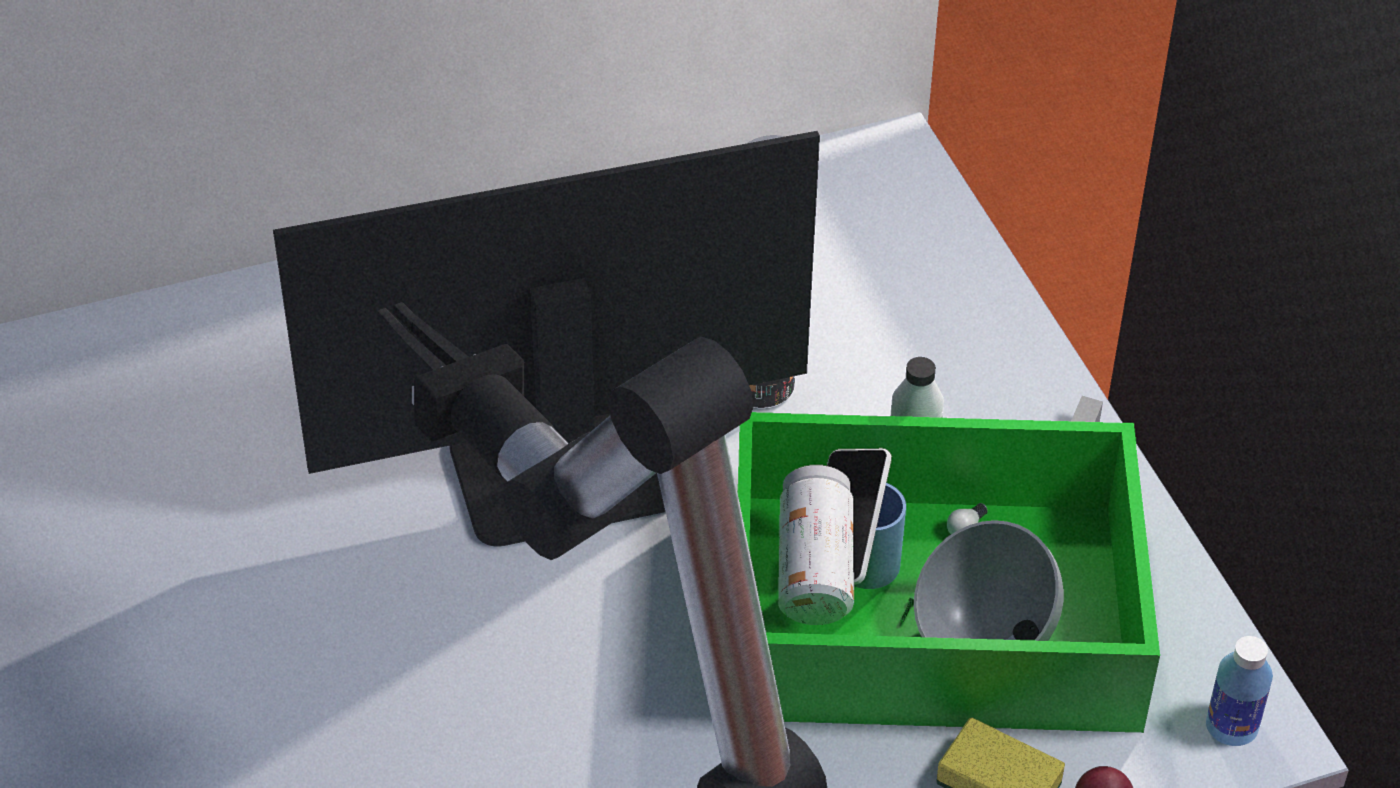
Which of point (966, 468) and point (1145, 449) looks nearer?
point (966, 468)

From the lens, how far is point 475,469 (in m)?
2.767

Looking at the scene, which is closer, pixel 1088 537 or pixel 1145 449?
pixel 1088 537

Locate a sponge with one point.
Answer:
(996, 761)

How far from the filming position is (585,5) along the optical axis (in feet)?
9.525

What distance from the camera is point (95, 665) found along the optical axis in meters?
2.594

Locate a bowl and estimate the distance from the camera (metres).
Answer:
[988, 584], 2.629 metres

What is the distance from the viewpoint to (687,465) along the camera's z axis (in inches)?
82.25

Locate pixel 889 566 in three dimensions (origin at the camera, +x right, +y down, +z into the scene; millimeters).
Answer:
(191, 174, 2651)

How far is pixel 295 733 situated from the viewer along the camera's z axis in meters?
2.538

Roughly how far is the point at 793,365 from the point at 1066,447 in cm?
29.8

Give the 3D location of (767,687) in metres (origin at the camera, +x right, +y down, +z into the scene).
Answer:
(0.057, 0.249, 2.235)

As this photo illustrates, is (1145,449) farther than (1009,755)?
Yes

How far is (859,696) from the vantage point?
252.1cm

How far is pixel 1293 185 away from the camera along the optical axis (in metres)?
3.075

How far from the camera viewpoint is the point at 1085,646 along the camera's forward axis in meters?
2.468

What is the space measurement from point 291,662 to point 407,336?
15.61 inches

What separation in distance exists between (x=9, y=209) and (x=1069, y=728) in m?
1.248

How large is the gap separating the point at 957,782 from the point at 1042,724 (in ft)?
0.385
